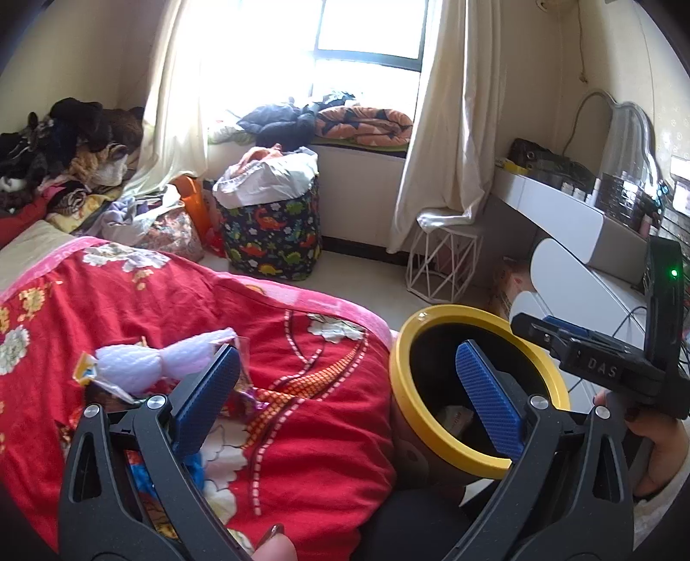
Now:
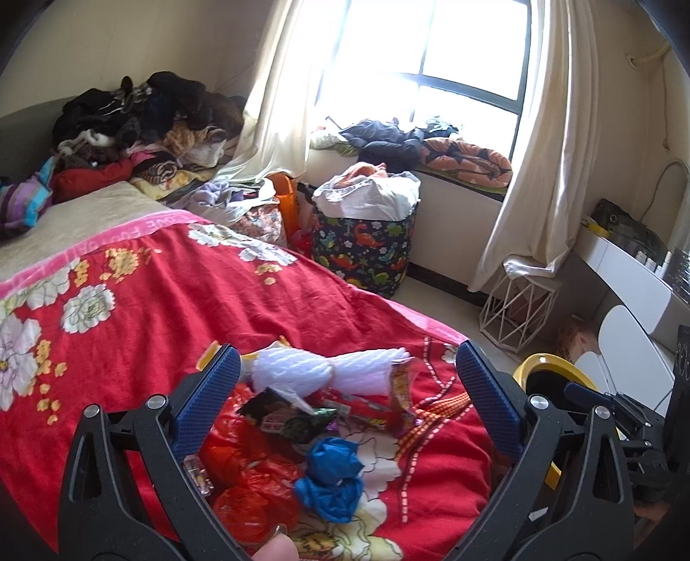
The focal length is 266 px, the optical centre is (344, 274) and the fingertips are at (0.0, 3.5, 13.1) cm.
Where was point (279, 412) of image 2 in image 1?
[108, 403]
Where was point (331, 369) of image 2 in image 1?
[159, 359]
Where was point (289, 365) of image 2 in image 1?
[113, 359]
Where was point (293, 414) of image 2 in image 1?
[119, 404]
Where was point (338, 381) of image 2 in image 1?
[170, 370]
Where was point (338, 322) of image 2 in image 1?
[195, 312]
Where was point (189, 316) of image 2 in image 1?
[75, 334]
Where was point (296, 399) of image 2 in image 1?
[116, 390]
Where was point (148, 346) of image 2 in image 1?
[48, 369]
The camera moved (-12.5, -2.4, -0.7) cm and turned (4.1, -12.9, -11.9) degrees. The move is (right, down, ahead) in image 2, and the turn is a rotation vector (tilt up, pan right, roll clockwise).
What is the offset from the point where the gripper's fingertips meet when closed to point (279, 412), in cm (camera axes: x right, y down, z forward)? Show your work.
Same point in image 1: (108, 403)
Lens distortion: too large to triangulate
Depth by eye ≈ 17.1 cm
Right of the camera ≈ -4.8 cm
Down from the camera ≈ 10.0 cm
Offset = (right, down, depth) - fingertips = (-4.8, 10.0, 17.1) - (0.0, 3.5, 13.1) = (-4.8, 6.5, 4.0) cm
Is that point where the fingertips would close? no
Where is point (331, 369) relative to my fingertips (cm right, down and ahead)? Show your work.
Same point in image 1: (159, 359)
Lens distortion: too large to triangulate
Depth by eye ≈ 22.9 cm
Right of the camera ≈ -1.2 cm
Down from the camera ≈ 8.5 cm
Offset = (right, down, depth) - fingertips = (-1.2, 8.5, 22.9) - (0.0, 3.5, 13.1) = (-1.2, 5.0, 9.8) cm
Is that point where the fingertips would close? no
